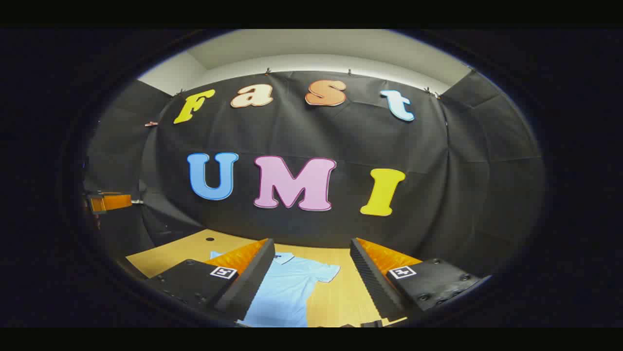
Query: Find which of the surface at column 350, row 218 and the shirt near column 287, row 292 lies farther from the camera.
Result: The surface at column 350, row 218
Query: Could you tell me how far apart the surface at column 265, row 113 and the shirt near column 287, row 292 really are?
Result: Around 957 millimetres
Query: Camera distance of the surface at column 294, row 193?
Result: Around 754 millimetres
